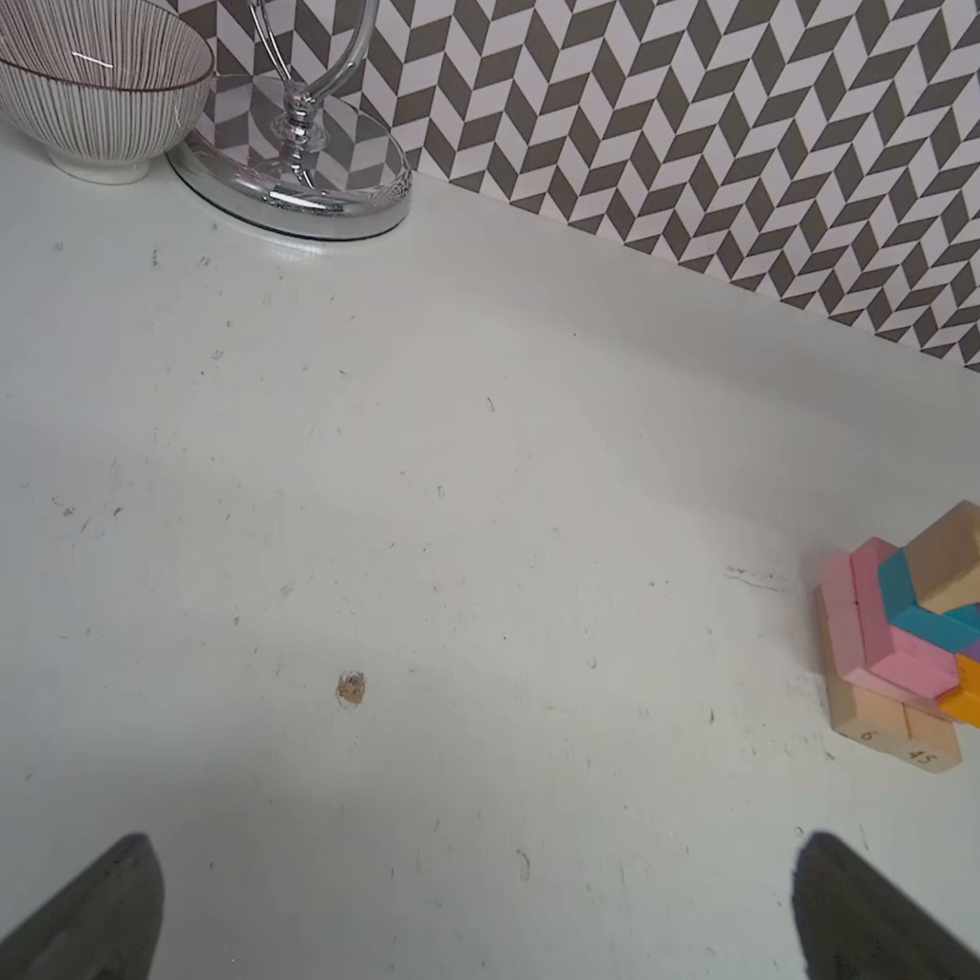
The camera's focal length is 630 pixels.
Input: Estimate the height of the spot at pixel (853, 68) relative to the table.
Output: about 0.146 metres
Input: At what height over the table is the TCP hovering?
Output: about 0.105 metres
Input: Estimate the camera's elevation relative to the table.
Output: about 0.205 metres
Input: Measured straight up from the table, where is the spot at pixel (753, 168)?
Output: about 0.075 metres
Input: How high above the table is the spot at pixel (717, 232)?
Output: about 0.028 metres
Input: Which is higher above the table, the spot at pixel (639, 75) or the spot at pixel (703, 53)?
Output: the spot at pixel (703, 53)
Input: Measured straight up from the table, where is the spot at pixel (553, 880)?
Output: about 0.000 metres
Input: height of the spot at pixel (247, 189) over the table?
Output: about 0.018 metres
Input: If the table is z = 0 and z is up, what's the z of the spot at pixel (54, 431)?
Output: about 0.000 metres
